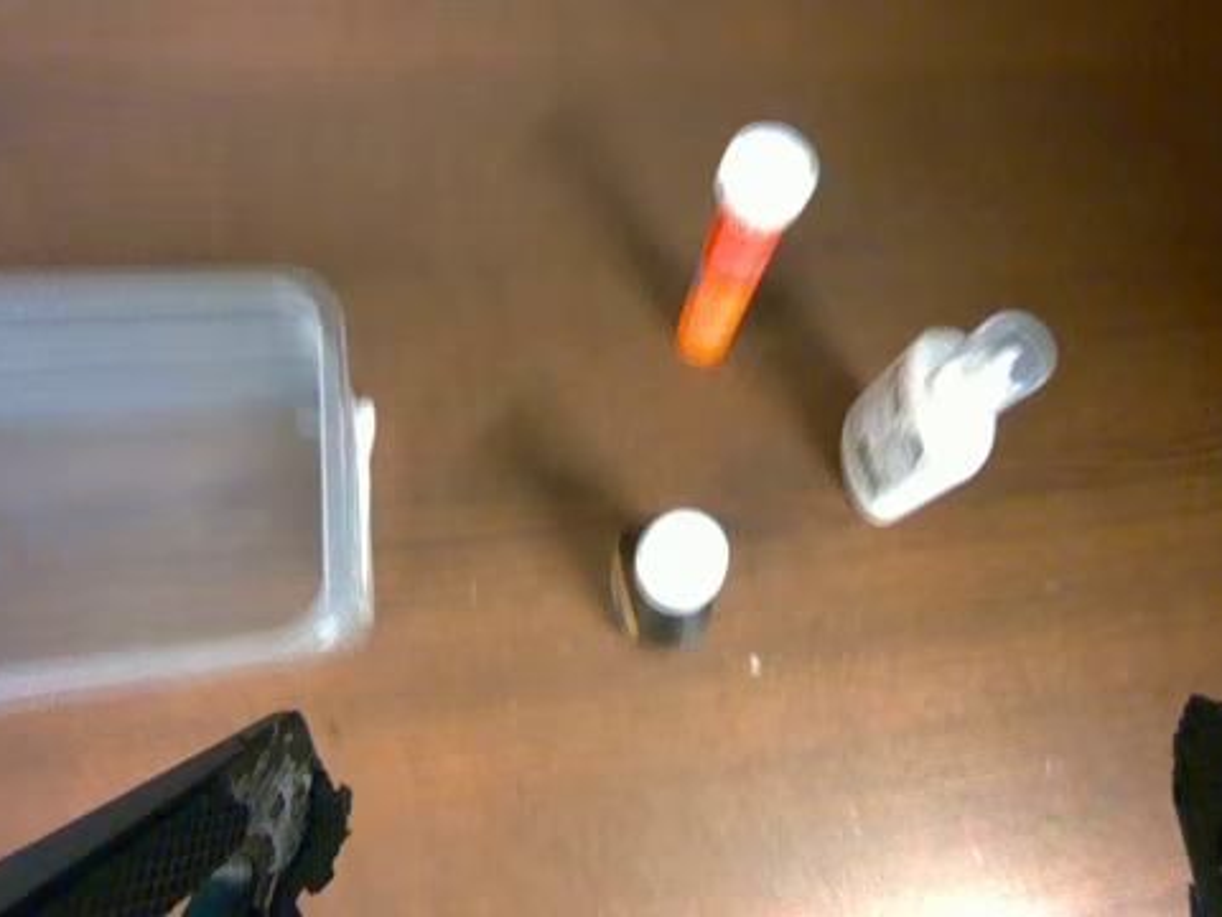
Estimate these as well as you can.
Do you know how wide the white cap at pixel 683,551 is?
Roughly 3.1 cm.
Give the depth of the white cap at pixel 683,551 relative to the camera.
Roughly 27.6 cm.
